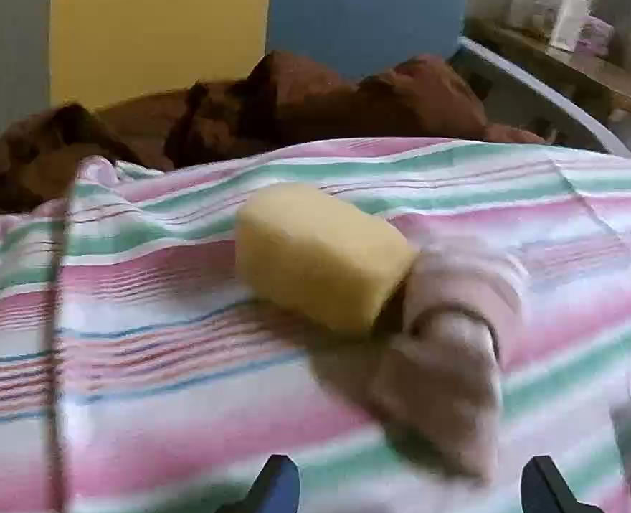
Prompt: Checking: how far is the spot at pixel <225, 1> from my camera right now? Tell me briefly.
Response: I'd estimate 63.6 centimetres.

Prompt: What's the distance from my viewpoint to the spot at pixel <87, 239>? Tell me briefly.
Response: I'd estimate 19.9 centimetres.

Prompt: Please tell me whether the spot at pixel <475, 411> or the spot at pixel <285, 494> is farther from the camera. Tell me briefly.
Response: The spot at pixel <475, 411> sits farther back.

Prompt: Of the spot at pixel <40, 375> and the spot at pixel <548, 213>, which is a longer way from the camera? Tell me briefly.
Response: The more distant is the spot at pixel <548, 213>.

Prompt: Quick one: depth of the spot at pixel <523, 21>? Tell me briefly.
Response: About 99.6 centimetres from the camera.

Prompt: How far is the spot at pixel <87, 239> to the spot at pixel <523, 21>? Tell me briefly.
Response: The distance is about 121.5 centimetres.

